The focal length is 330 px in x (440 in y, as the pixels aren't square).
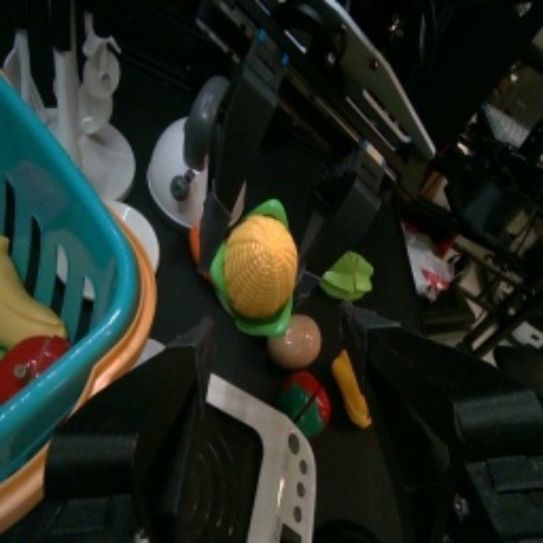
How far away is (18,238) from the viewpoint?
0.25 m

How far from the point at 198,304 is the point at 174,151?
0.12m

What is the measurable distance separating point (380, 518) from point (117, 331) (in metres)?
0.27

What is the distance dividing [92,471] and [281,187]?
0.46 metres

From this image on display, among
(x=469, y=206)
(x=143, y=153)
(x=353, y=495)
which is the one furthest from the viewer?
(x=469, y=206)

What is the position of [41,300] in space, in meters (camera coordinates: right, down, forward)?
(-0.176, 0.014, 0.250)

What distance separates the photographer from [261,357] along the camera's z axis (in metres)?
0.34

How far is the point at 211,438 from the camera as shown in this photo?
254 millimetres

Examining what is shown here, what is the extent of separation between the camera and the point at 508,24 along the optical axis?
0.68 metres

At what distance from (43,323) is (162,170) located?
0.536 feet

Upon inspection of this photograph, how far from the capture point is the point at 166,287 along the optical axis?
0.34 m

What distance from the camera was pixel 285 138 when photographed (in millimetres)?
570

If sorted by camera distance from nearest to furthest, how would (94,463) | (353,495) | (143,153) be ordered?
(94,463) < (353,495) < (143,153)

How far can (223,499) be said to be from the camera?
238 millimetres

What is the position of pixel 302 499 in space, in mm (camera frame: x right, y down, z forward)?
(23, 134, 264)

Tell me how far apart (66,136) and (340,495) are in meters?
0.34

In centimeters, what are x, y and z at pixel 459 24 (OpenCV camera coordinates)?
(38.6, -39.1, 68.3)

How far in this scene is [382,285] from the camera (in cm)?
48.8

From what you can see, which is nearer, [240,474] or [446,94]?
[240,474]

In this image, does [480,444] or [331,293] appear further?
[331,293]

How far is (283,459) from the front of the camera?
10.51 inches

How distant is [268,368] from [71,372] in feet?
0.71

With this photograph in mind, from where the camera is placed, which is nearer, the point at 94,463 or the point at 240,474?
the point at 94,463
